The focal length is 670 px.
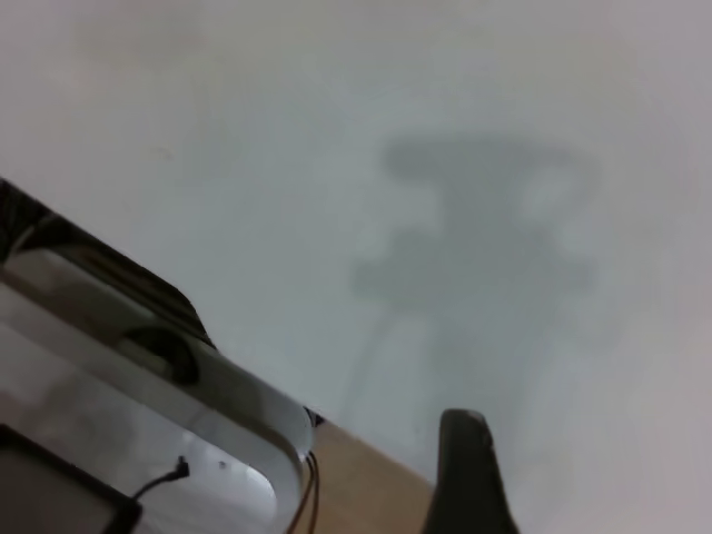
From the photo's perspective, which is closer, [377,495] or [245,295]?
[245,295]

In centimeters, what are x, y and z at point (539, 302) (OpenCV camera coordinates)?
(13.0, 2.0, 46.6)

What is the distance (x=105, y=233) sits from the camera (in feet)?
1.54

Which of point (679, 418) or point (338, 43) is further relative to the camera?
point (679, 418)

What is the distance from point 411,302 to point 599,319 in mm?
129

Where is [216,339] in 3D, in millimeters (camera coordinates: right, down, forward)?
(-95, 48, 480)

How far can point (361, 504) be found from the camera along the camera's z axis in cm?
154.0

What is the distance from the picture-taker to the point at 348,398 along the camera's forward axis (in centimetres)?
48.4

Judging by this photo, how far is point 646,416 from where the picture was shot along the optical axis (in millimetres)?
477

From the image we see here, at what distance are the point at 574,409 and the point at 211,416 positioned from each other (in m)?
0.48

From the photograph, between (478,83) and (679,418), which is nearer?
(478,83)

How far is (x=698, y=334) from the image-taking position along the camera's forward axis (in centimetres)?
46.5

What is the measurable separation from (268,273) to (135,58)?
166 mm

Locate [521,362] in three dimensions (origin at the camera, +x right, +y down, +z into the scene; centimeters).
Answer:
(11.9, 6.2, 47.4)

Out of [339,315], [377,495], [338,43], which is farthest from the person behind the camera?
[377,495]

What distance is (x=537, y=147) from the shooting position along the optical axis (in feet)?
1.47

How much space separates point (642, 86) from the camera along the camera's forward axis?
0.44 m

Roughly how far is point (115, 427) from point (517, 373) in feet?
1.67

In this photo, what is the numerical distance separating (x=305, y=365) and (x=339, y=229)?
10.0 cm

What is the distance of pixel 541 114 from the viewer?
17.44 inches

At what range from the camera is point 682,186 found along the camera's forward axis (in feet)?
1.47

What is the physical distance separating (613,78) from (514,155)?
3.03 inches

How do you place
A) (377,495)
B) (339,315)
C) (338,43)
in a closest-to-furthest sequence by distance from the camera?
1. (338,43)
2. (339,315)
3. (377,495)
